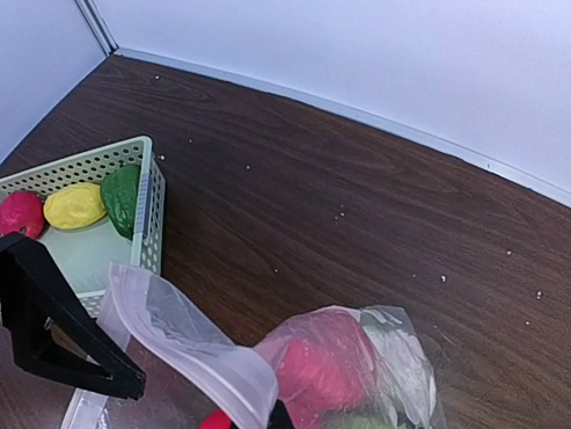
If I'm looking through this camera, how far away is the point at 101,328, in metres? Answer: 0.143 metres
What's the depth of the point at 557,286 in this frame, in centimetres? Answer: 35.7 centimetres
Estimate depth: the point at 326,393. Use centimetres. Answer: 20.4 centimetres
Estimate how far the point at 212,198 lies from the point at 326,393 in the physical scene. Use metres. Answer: 0.336 metres
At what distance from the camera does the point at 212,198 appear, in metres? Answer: 0.495 metres
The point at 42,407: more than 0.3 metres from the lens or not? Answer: yes
